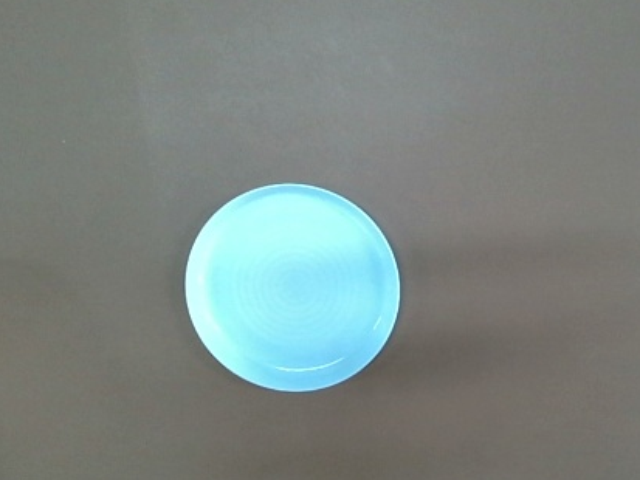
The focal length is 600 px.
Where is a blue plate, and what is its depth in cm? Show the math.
Position in the image: (292, 284)
Edges: (186, 288), (399, 288)
Span in pixels = 399 − 186 = 213 px
True span ≈ 18.4 cm
Distance = focal length × true span / span in pixels = 600 × 18.4 / 213 = 51.8 cm
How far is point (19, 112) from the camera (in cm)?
49.0
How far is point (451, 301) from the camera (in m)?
0.542
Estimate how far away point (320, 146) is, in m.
0.506
